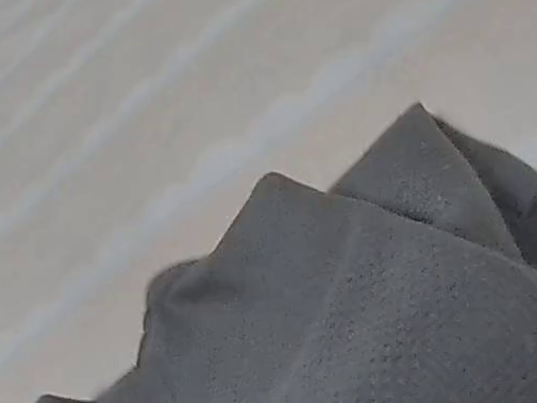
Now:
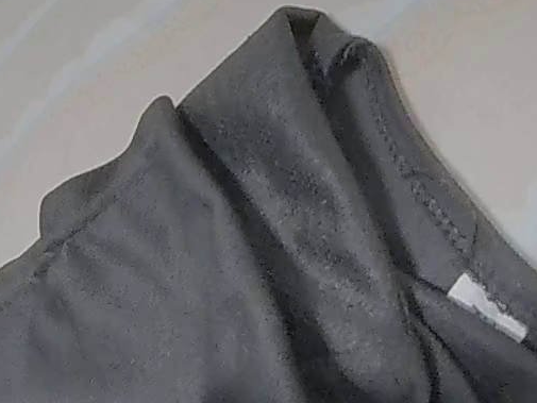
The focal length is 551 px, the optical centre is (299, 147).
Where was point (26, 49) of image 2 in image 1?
[98, 162]
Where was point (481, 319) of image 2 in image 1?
out of view
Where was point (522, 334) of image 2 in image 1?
out of view
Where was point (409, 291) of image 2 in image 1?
out of view
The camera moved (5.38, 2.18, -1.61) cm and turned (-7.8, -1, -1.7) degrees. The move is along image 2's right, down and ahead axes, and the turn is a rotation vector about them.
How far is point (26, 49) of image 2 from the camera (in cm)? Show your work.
Same point in image 1: (98, 162)
Lens distortion: too large to triangulate
Depth ≈ 27.4 cm
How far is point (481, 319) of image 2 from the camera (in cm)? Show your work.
Same point in image 1: out of view, so can't triangulate
Depth ≈ 11.1 cm
